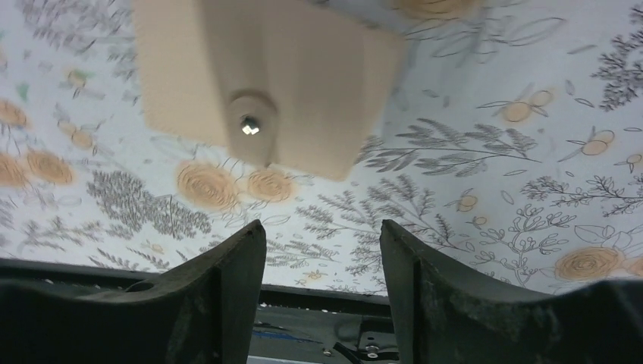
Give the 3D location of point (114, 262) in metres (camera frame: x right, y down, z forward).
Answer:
(-0.183, 0.067, 0.283)

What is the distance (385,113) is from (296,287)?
0.176 metres

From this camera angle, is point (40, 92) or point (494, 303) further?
point (40, 92)

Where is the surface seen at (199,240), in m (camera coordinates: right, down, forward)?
(-0.095, 0.041, 0.248)

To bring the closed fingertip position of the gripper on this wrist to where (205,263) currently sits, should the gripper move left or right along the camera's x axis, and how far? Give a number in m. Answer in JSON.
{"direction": "left", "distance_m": 0.033}

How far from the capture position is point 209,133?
0.159 meters

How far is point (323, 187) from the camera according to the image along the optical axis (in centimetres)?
20.0

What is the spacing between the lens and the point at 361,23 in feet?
0.447

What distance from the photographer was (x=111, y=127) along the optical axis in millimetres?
185

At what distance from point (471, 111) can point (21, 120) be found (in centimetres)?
24.9

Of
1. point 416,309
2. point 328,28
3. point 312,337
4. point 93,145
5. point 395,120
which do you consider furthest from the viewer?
point 312,337

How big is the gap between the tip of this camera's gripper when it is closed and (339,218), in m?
0.068

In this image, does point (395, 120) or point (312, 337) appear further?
point (312, 337)

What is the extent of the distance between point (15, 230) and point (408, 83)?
1.060ft

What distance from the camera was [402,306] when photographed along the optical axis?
110 millimetres

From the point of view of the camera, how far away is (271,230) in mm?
231

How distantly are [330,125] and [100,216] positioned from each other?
0.192 metres

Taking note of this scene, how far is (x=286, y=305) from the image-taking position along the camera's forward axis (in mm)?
302

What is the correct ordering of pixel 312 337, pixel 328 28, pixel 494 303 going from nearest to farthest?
pixel 494 303 → pixel 328 28 → pixel 312 337

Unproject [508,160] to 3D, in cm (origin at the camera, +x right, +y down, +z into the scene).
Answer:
(9.8, -1.4, 17.4)

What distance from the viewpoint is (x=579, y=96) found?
0.147m

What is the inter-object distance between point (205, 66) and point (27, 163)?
0.162 meters

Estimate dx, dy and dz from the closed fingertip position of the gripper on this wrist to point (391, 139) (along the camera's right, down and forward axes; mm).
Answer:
(36, -43, 23)

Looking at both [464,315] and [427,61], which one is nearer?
[464,315]

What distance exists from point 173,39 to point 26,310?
0.431ft

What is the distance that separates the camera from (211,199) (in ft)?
0.713

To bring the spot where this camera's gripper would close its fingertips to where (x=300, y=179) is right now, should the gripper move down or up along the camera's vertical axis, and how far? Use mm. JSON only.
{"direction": "up", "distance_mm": 22}
